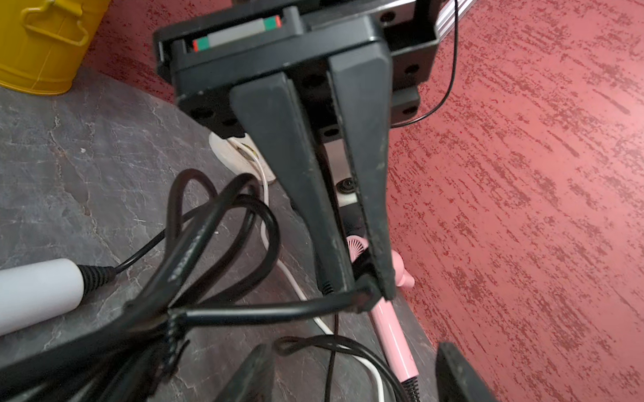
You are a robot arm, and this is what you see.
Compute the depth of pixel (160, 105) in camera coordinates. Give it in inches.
18.0
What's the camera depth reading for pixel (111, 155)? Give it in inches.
13.3
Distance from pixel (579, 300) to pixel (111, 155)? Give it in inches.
25.1
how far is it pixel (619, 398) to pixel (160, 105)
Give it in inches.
29.3
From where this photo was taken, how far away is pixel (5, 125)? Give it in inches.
11.2
